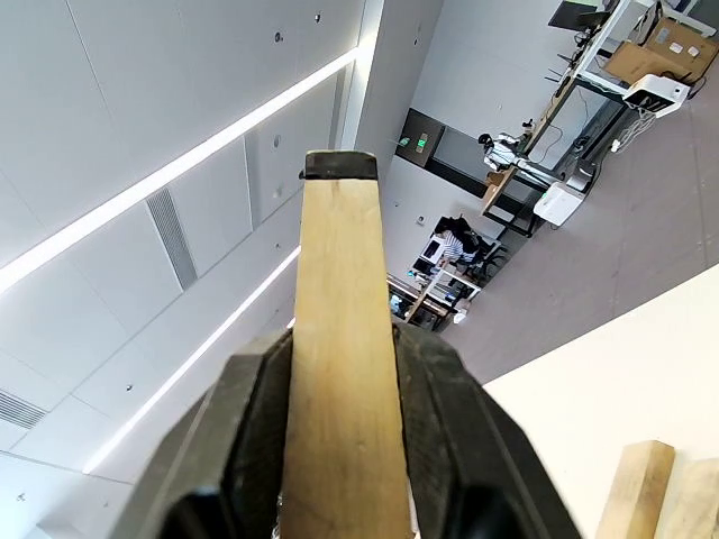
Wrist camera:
Q1. Work out how far the point at (x=679, y=292) is from the camera's viewpoint. I need it in metres.
A1. 0.425 m

Q2. Given 2.4 m, is the point at (x=27, y=130) nearer the camera than that? Write 1 for yes and 0 for no.
A2. 1

Q3. what depth is the point at (x=74, y=84) at
I need it in metres.
A3. 1.436 m

